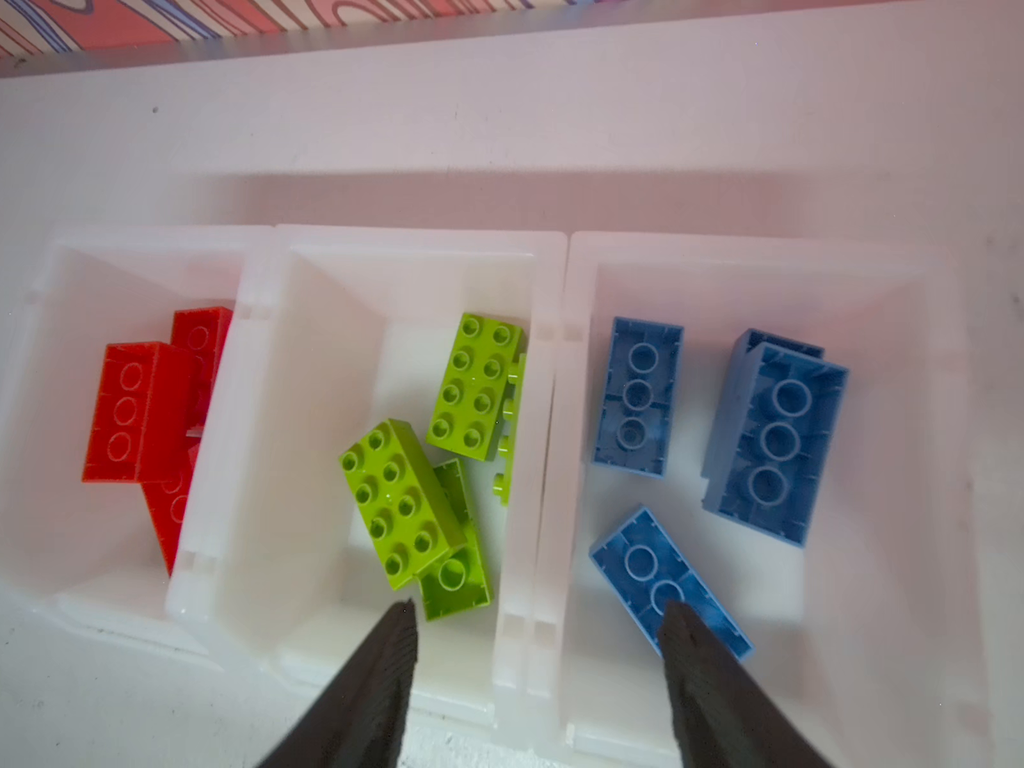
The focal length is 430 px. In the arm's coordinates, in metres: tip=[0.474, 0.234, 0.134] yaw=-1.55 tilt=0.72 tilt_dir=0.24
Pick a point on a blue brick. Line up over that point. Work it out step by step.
Blue brick: at (635, 555)
Where the gripper would land: (552, 587)
Offset right in the image ≈ 0.028 m
Offset up in the image ≈ 0.001 m
Image right, in the arm's axes = (cos(yaw), sin(yaw)) = (cos(-1.55), sin(-1.55)) = (0.021, -1.000)
Image up, in the arm's axes = (-sin(yaw), cos(yaw)) = (1.000, 0.021)
Move = offset right · image right + offset up · image up = 0.028 · (0.021, -1.000) + 0.001 · (1.000, 0.021) = (0.002, -0.028) m
Goal = tip + move = (0.474, 0.234) + (0.002, -0.028) = (0.476, 0.206) m
Length of the move = √(0.002² + (-0.028)²) = 0.028 m
Lined up already (within 0.02 m)? 0.028 ≥ 0.02, so no
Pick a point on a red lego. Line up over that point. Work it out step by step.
Red lego: at (136, 443)
Where the gripper would land: (552, 587)
Offset right in the image ≈ -0.203 m
Offset up in the image ≈ 0.049 m
Image right, in the arm's axes = (cos(yaw), sin(yaw)) = (cos(-1.55), sin(-1.55)) = (0.021, -1.000)
Image up, in the arm's axes = (-sin(yaw), cos(yaw)) = (1.000, 0.021)
Move = offset right · image right + offset up · image up = -0.203 · (0.021, -1.000) + 0.049 · (1.000, 0.021) = (0.045, 0.204) m
Goal = tip + move = (0.474, 0.234) + (0.045, 0.204) = (0.519, 0.438) m
Length of the move = √(0.045² + 0.204²) = 0.209 m
Lined up already (within 0.02 m)? 0.209 ≥ 0.02, so no
